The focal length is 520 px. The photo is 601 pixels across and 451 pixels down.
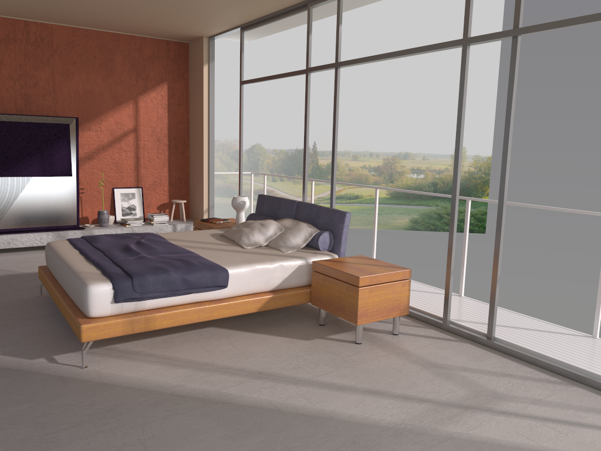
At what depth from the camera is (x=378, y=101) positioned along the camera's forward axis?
2423cm

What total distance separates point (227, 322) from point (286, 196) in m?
20.9

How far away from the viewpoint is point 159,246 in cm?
478

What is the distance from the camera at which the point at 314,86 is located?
961 inches

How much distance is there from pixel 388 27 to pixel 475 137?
21.1 feet

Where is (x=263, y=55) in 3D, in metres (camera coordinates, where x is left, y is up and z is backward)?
(1.75, 7.98, -24.44)

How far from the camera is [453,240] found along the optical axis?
4.36m

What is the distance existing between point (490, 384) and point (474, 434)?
2.28 feet

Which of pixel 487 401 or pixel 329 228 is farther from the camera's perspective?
pixel 329 228

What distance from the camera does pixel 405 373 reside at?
3.62 metres

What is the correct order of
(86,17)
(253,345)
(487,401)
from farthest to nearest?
(86,17)
(253,345)
(487,401)

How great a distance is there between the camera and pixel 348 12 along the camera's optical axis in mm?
23782

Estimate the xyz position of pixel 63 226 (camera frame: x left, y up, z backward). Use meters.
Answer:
(3.34, -0.01, -7.33)

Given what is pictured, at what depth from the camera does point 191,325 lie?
4461mm

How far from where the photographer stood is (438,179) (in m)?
24.5

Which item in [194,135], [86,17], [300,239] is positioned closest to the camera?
[300,239]

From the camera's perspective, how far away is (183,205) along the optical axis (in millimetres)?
8792

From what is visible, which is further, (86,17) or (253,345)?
(86,17)

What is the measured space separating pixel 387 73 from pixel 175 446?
23.3 m

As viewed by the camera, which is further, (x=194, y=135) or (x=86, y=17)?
(x=194, y=135)

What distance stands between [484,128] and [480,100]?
129cm

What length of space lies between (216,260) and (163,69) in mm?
5002

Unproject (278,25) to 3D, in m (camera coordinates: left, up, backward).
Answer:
(0.30, 2.73, -7.12)
